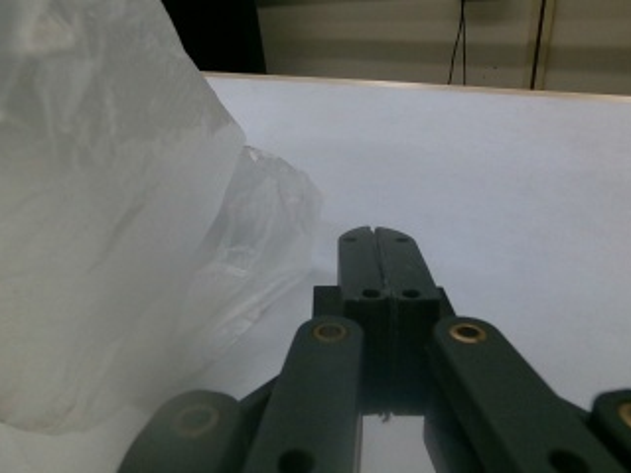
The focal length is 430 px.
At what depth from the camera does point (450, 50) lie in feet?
4.851

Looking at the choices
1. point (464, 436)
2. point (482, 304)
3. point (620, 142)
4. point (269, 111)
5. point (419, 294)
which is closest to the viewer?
point (464, 436)

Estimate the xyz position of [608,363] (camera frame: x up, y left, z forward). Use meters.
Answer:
(-0.058, -0.133, 0.187)

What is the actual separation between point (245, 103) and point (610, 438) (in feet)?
1.773

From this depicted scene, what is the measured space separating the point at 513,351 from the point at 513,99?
0.428 m

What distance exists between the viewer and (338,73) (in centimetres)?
174.3

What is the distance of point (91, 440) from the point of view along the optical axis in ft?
0.665

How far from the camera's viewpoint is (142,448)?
0.166 feet

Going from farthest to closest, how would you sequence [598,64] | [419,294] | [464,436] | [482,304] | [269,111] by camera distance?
[598,64] → [269,111] → [482,304] → [419,294] → [464,436]

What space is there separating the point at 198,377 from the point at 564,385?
17.3 centimetres

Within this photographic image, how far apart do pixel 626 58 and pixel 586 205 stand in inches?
51.76

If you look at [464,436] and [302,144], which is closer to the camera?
[464,436]

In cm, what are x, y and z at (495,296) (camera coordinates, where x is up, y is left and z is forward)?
(-3.3, -9.8, 22.9)

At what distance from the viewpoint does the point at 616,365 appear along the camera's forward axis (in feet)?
0.607

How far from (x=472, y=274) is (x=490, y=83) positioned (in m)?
1.451

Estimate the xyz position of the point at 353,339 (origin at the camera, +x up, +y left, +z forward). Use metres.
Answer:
(-0.017, -0.006, 0.069)

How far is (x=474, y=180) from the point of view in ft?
1.052

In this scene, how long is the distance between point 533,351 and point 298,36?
5.776 feet

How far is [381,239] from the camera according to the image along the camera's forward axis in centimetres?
11.5

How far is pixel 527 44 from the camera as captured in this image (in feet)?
4.427

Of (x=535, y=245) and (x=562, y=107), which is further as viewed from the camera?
(x=562, y=107)

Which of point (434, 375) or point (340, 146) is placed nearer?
point (434, 375)

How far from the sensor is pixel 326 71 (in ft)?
5.786
